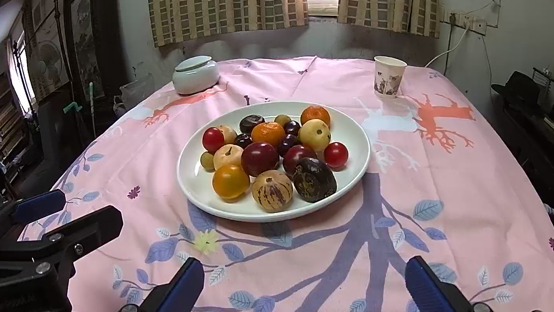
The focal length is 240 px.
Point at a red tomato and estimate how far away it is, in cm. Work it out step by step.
Position in the image: (336, 154)
Edge pixels: (327, 146), (344, 163)
Size in the image = sqrt((344 - 327)^2 + (163 - 146)^2) = 24 px
True size: about 3.1 cm
Depth = focal length * true size / size in the image = 240 * 3.1 / 24 = 31.0 cm
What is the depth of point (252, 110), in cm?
39.2
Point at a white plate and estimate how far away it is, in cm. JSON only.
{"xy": [194, 181], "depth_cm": 28.6}
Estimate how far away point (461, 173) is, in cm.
29.1
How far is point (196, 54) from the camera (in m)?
1.160
